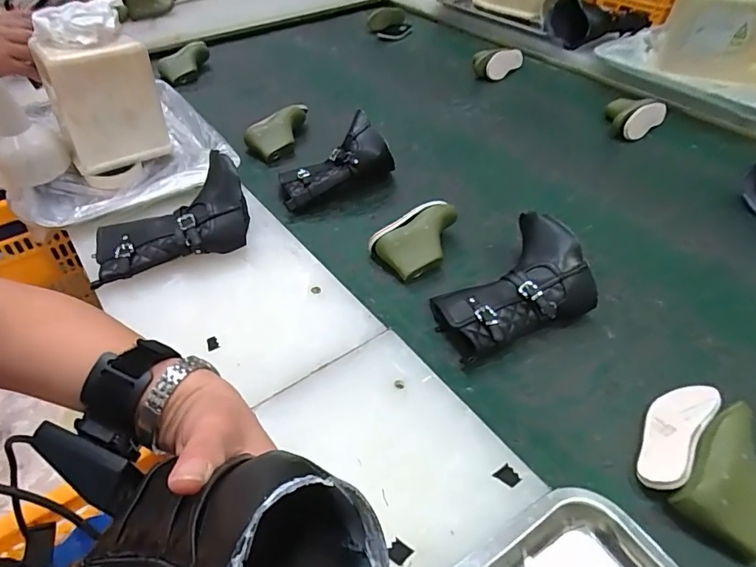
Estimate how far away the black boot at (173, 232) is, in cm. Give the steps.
Edge pixels: (95, 241), (246, 201)
Real size ≈ 19.3 cm
Size in the image = √((246 − 95)² + (241 − 201)²) = 156 px
Focal length ≈ 480 px
Distance from the camera = focal length × real size ÷ size in the image = 480 × 19.3 ÷ 156 = 59.4 cm
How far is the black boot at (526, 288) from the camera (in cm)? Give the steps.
Edge pixels: (432, 313), (583, 252)
Real size ≈ 19.8 cm
Size in the image = √((583 − 432)² + (313 − 252)²) = 163 px
Distance from the camera = focal length × real size ÷ size in the image = 480 × 19.8 ÷ 163 = 58.3 cm
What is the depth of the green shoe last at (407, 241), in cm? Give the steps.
Edge pixels: (374, 259), (455, 208)
Real size ≈ 12.9 cm
Size in the image = √((455 − 374)² + (259 − 208)²) = 96 px
Distance from the camera = focal length × real size ÷ size in the image = 480 × 12.9 ÷ 96 = 64.5 cm
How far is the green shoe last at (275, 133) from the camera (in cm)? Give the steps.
Edge pixels: (244, 142), (307, 108)
Real size ≈ 13.0 cm
Size in the image = √((307 − 244)² + (142 − 108)²) = 72 px
Distance from the camera = focal length × real size ÷ size in the image = 480 × 13.0 ÷ 72 = 86.7 cm
